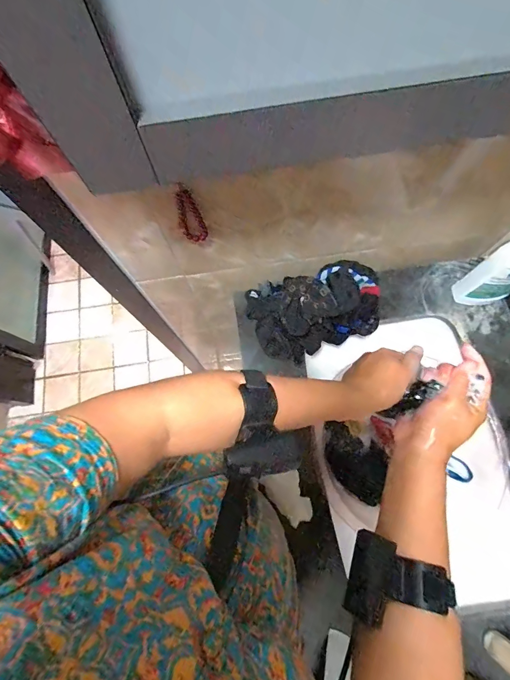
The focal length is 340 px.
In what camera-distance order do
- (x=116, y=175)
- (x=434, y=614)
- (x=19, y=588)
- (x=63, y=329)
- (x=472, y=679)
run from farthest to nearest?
(x=63, y=329) > (x=472, y=679) > (x=116, y=175) > (x=434, y=614) > (x=19, y=588)

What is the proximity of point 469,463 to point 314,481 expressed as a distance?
0.933ft

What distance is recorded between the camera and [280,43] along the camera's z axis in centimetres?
23.1

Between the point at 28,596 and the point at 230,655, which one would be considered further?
the point at 230,655

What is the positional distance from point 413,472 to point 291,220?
0.37 meters

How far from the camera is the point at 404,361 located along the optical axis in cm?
40.8

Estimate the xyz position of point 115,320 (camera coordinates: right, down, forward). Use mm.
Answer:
(-658, -92, 1581)

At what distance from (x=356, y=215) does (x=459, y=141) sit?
15.2 cm

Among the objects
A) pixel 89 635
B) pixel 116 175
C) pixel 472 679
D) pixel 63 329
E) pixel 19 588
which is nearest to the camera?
pixel 19 588

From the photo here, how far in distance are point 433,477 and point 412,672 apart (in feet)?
0.52

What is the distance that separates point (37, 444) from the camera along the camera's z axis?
21.5 cm

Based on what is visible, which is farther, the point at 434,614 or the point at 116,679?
the point at 434,614

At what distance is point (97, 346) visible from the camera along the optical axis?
1490 mm

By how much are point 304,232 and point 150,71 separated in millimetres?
352

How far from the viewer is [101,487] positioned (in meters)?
0.23

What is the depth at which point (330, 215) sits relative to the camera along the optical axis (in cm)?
51.3

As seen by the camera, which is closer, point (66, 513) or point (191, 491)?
point (66, 513)

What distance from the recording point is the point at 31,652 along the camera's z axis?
15.9cm

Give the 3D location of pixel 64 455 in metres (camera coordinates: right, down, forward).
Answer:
(-0.123, 0.074, 0.218)

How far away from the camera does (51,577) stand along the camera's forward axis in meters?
0.18

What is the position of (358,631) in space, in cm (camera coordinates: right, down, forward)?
(9.0, 25.6, 29.5)

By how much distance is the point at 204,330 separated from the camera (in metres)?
0.85

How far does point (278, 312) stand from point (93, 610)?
0.46 meters
